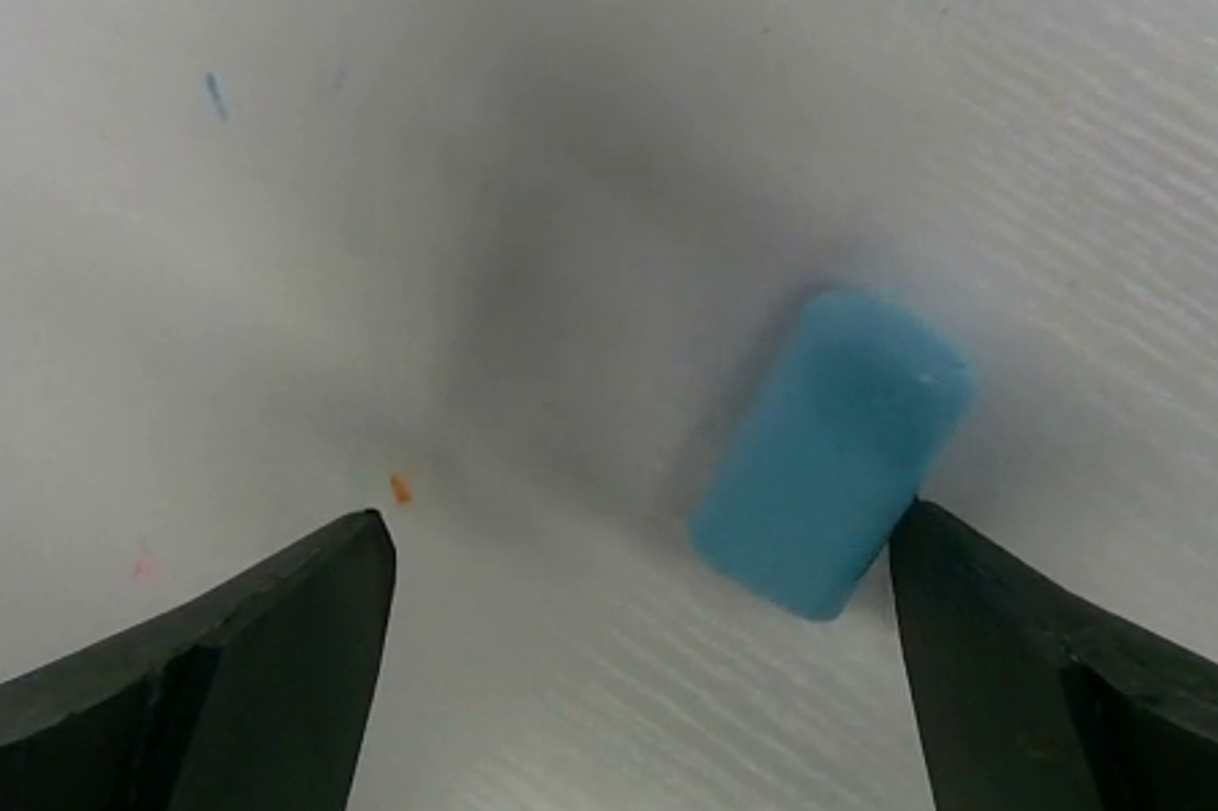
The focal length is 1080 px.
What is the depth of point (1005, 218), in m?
0.134
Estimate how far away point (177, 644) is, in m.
0.096
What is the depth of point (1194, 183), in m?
0.128
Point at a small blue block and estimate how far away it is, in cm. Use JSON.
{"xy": [863, 400], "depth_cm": 14.4}
